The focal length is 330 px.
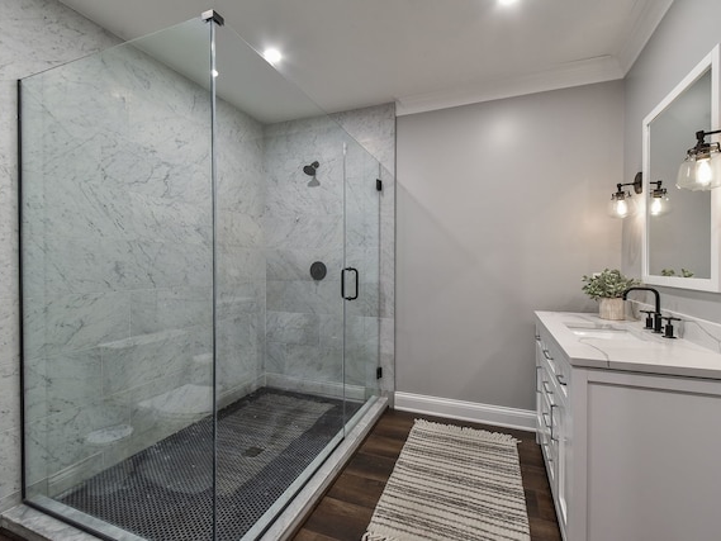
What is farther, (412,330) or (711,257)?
(412,330)

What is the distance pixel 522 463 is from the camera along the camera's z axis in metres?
2.03

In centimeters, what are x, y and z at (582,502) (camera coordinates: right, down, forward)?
(80, 84, 117)

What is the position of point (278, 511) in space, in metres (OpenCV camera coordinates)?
(-0.38, 1.13, 1.55)

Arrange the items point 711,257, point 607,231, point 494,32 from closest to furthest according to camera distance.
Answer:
point 711,257, point 494,32, point 607,231

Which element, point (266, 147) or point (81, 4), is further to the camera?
point (266, 147)

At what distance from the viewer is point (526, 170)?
2.45 meters

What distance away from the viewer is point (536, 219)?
7.96 feet

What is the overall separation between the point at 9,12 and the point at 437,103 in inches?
98.8

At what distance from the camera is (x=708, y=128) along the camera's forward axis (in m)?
1.32

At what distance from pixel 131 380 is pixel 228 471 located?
0.76 m

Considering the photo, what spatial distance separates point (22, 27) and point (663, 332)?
3.41 metres

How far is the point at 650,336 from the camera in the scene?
1533 mm

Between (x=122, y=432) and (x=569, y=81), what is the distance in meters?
3.63

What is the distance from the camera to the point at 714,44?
129 centimetres

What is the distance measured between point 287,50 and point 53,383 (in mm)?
2312

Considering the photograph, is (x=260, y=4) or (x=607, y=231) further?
(x=607, y=231)

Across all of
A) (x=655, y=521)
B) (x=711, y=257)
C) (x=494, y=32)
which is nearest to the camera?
(x=655, y=521)

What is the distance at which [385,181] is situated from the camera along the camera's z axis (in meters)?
2.86

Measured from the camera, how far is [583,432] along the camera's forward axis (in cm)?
116

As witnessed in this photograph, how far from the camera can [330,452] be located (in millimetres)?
2058

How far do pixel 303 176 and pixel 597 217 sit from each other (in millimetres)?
2176

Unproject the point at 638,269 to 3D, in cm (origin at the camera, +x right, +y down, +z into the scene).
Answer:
(170, -1, 196)
